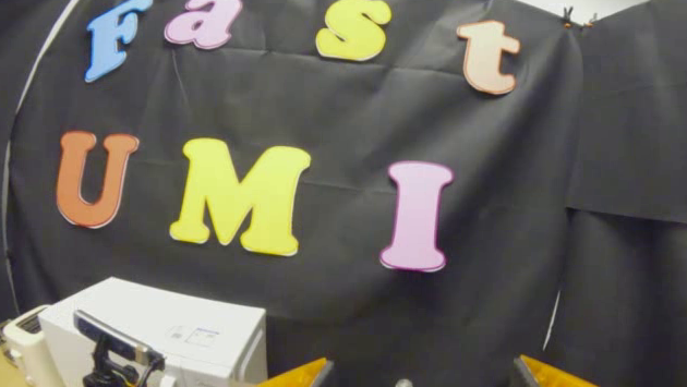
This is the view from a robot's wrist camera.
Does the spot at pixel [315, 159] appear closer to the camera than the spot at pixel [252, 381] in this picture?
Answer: No.
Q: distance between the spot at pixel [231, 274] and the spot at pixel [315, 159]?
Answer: About 41.2cm.
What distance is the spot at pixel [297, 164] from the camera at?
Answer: About 92.0cm.
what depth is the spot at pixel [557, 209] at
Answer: About 84.6cm.
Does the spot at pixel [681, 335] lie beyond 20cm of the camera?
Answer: Yes.
